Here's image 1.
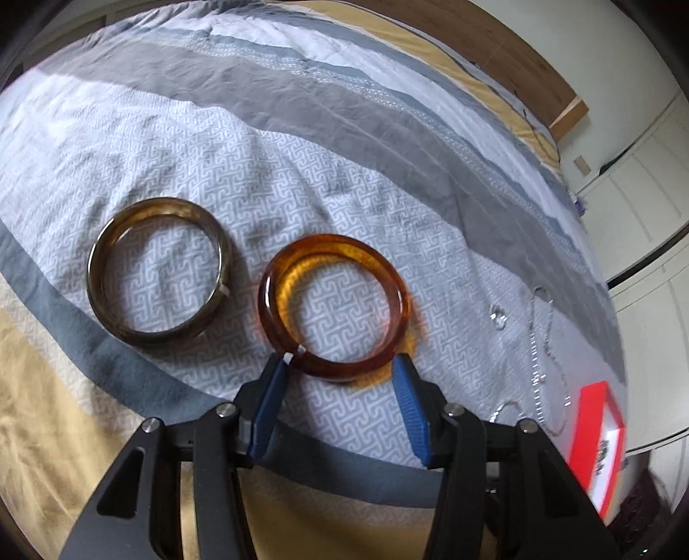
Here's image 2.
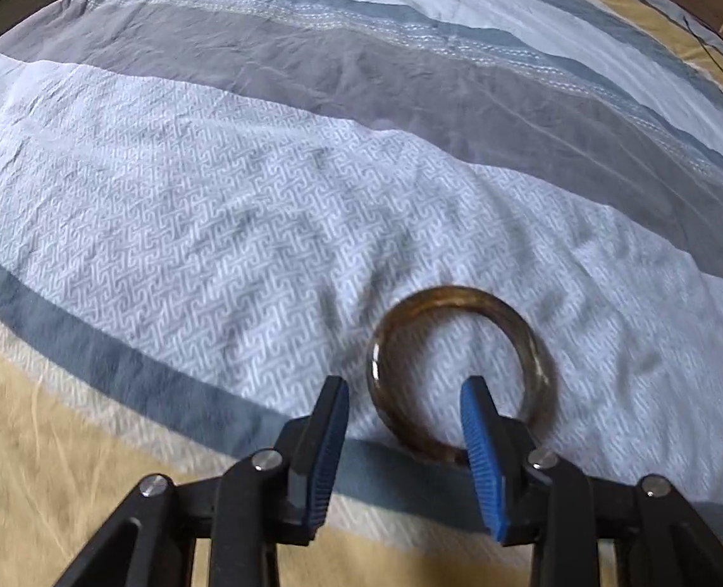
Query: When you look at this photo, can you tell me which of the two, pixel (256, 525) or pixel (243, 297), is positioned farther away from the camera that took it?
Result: pixel (243, 297)
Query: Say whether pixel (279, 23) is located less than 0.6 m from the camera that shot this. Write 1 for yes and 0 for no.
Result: 1
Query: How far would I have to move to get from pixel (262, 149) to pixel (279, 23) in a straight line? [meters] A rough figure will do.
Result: about 0.21 m
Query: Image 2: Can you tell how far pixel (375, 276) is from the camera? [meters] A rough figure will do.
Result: about 0.17 m
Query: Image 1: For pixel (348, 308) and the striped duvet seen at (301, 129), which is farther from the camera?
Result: the striped duvet seen at (301, 129)
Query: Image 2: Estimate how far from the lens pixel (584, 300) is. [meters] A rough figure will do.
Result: about 0.17 m
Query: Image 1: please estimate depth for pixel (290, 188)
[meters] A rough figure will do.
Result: about 0.15 m
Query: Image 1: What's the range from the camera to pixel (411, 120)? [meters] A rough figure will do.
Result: about 0.26 m
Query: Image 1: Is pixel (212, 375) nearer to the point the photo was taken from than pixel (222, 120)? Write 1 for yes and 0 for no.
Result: 1
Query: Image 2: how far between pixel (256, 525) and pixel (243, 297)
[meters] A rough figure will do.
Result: about 0.11 m
